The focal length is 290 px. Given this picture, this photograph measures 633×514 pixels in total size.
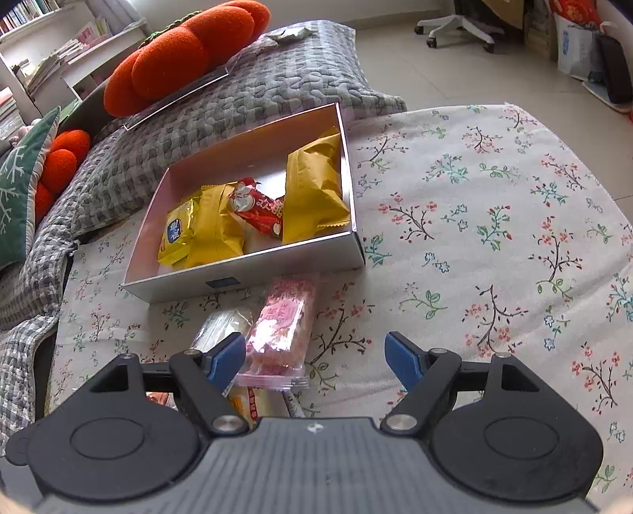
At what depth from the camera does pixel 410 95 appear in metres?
0.96

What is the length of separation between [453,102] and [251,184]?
0.98 meters

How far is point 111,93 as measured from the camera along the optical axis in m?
0.38

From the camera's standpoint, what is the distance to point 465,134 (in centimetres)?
29.2

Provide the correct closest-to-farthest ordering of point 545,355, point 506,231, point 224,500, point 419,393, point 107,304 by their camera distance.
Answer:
point 224,500, point 419,393, point 545,355, point 506,231, point 107,304

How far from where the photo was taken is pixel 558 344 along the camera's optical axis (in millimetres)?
156

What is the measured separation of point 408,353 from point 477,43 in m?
1.88

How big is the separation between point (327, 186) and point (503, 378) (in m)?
0.20

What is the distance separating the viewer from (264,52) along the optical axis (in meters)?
0.47

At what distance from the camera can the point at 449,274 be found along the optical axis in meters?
0.21

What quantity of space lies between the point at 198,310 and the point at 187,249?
7.0 centimetres

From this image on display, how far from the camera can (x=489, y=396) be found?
60 millimetres

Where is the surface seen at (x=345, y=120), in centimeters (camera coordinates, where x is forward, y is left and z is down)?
(33.7, -3.9, -18.7)

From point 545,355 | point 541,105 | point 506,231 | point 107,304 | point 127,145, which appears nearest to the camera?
point 545,355

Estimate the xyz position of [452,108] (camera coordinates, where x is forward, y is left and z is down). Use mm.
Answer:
(318, -184, -213)

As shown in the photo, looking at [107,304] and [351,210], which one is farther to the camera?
[107,304]

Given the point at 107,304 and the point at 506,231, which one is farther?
the point at 107,304

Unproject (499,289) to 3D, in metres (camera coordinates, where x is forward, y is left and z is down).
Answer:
(0.195, -0.144, 0.016)

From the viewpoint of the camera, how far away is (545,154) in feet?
0.80

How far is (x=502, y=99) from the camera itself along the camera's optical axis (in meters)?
0.81

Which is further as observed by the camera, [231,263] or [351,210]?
[231,263]

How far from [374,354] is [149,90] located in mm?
518

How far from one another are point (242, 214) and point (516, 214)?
0.26 m
